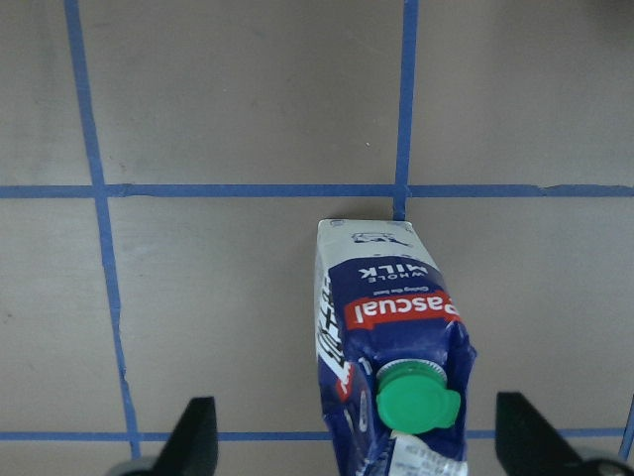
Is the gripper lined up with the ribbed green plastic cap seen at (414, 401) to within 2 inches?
yep
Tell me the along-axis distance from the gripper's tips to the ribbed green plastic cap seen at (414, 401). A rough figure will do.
4 centimeters
